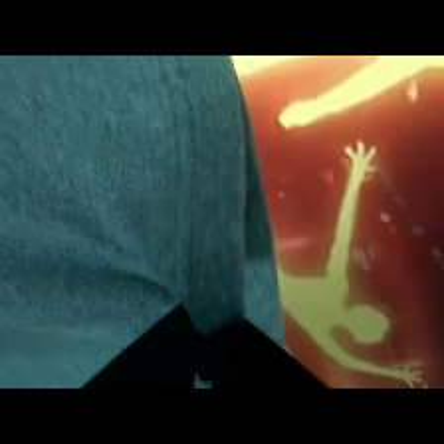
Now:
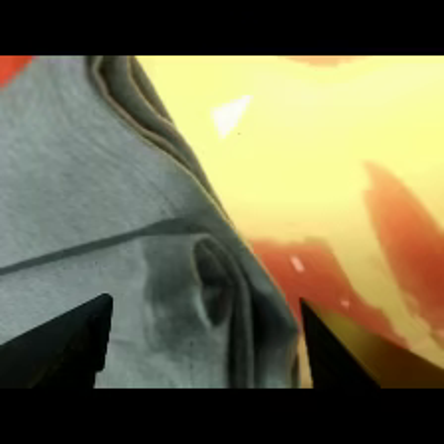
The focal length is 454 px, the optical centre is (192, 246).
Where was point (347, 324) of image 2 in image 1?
on the gripper
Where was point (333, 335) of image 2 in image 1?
on the gripper
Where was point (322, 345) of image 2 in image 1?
on the gripper
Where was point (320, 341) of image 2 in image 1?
on the gripper
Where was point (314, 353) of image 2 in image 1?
on the gripper
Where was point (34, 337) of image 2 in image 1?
on the gripper
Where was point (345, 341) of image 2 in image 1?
on the gripper
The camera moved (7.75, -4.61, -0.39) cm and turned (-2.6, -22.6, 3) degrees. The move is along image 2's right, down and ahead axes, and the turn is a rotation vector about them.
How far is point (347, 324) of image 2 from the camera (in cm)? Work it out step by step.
Same point in image 1: it moves with the camera, so can't triangulate
Estimated depth ≈ 16.0 cm
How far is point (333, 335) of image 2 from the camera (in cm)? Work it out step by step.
Same point in image 1: it moves with the camera, so can't triangulate
Estimated depth ≈ 15.1 cm
